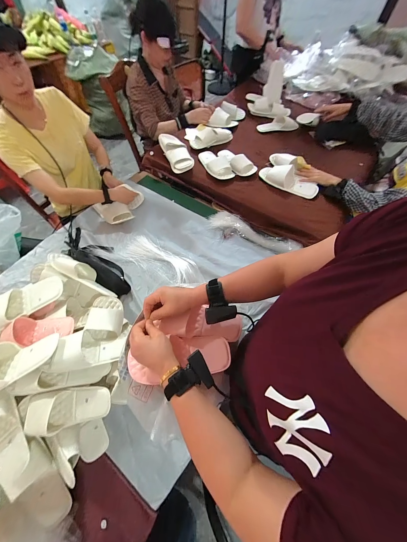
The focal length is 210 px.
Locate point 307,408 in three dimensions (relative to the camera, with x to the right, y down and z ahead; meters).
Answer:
(0.104, 0.137, 0.204)

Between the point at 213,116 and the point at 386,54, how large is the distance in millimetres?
1239

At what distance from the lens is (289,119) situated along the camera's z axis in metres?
1.215

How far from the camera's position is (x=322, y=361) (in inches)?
8.48

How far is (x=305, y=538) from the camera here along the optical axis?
0.569 feet

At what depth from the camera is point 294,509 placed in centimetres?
18.8

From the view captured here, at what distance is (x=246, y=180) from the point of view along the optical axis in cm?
96.3

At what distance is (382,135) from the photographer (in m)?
1.049

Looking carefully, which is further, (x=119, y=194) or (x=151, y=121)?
(x=151, y=121)

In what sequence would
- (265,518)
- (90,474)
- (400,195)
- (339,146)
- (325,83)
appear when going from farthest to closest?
(325,83)
(339,146)
(400,195)
(90,474)
(265,518)

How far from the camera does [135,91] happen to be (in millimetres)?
1117

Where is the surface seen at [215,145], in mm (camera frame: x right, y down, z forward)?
(67, -684, 1123)

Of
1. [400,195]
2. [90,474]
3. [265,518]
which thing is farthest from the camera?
[400,195]

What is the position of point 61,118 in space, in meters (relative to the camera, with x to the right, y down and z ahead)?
(-0.620, -0.668, 0.898)

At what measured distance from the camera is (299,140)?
1146 millimetres

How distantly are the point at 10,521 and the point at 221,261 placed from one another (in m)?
0.888

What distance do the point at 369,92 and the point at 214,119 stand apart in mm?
1055

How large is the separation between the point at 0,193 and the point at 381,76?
3007 mm

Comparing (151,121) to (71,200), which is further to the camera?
(151,121)

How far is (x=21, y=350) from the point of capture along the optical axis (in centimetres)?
55.9

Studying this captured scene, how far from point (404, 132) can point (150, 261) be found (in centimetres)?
138.0

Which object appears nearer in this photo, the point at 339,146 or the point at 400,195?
the point at 400,195

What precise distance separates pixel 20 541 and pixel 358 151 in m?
1.818
